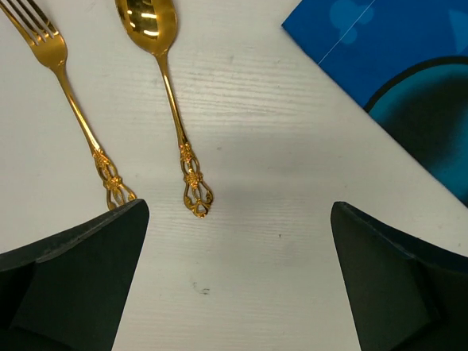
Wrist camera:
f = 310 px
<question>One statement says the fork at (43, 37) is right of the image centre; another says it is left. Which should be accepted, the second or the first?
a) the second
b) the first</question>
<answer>a)</answer>
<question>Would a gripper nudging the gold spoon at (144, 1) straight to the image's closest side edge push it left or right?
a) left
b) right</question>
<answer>a)</answer>
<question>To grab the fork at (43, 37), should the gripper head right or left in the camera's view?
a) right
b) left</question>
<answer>b)</answer>
